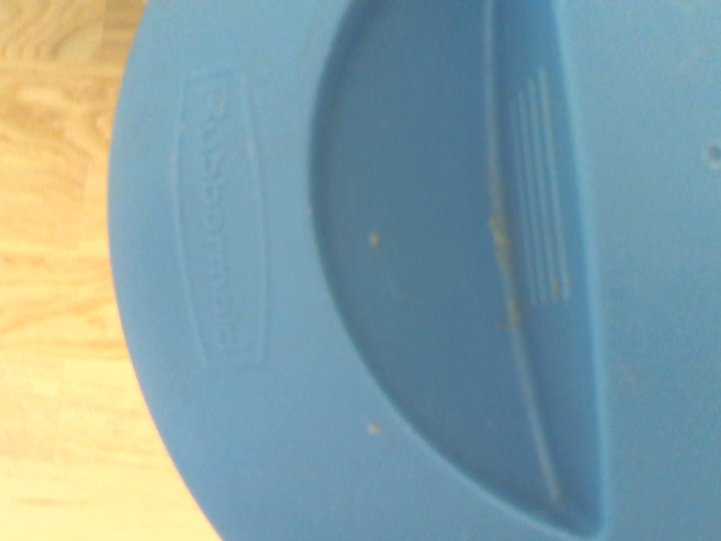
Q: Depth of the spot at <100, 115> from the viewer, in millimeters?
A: It's 348 millimeters away.
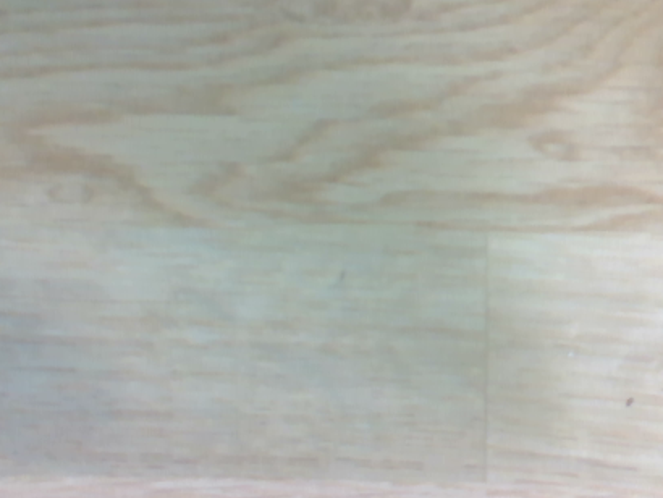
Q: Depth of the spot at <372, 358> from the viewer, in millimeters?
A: It's 200 millimeters away.
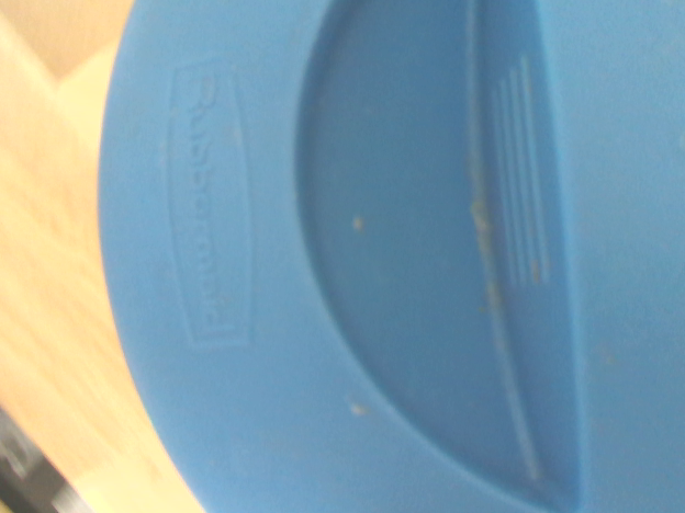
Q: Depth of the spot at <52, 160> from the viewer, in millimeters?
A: It's 377 millimeters away.
